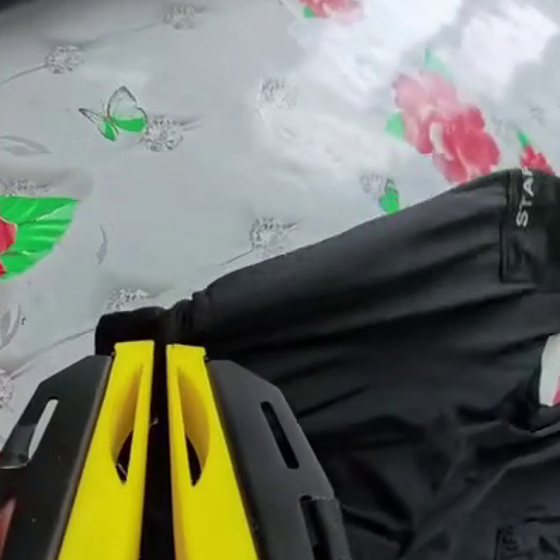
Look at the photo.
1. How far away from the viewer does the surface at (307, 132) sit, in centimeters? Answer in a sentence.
It's 27.7 centimeters away.
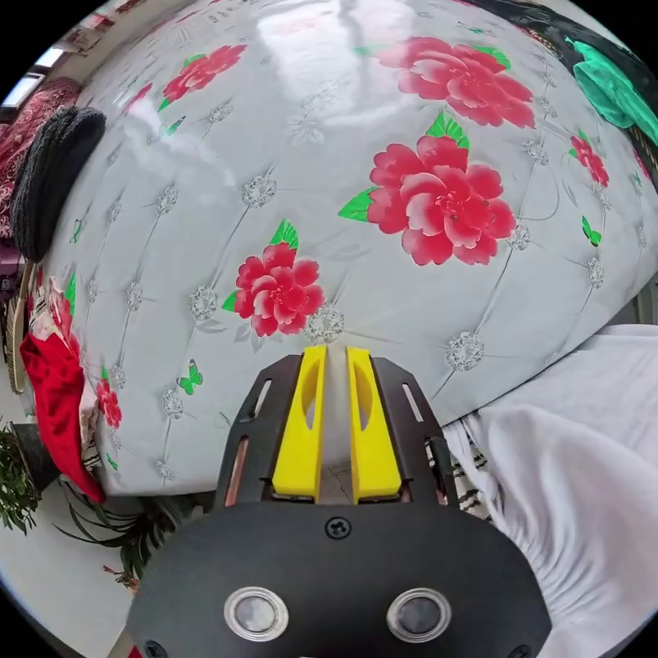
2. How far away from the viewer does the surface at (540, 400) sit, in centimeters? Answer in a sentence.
It's 11.5 centimeters away.
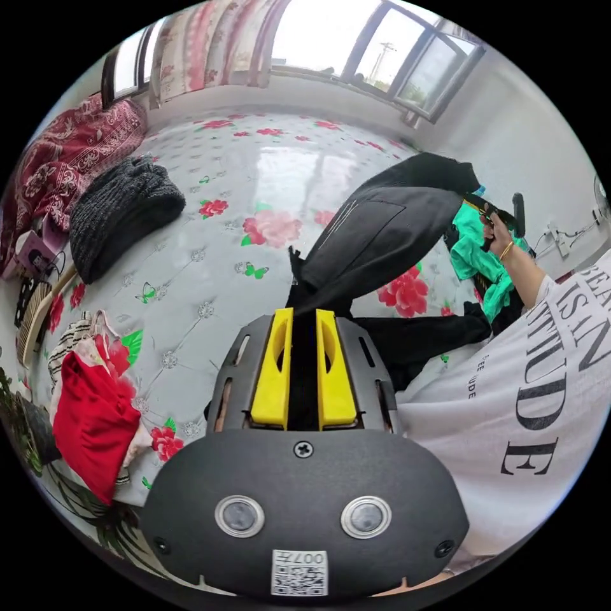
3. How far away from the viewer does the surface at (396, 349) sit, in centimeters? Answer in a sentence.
It's 28.3 centimeters away.
